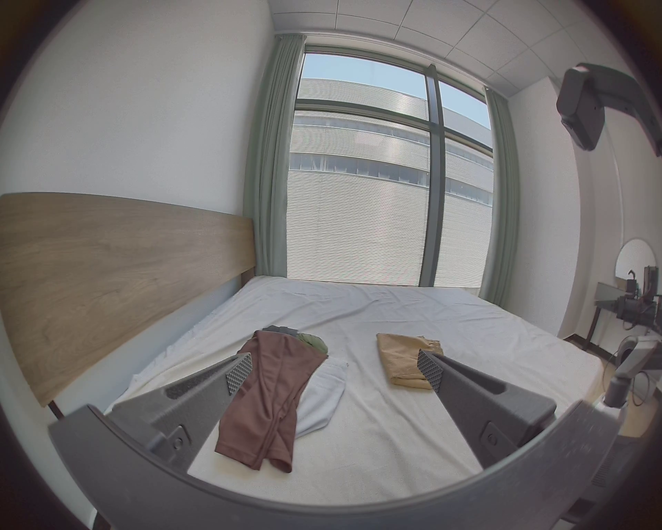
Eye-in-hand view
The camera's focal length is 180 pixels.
- From the camera, how far is pixel (356, 257)? (Unit: centimetres)
- 159.2cm
- Pixel (307, 209) closer than pixel (180, 251)?
- no
- Report the depth value at pixel (215, 281). (Unit: centimetres)
- 82.5cm
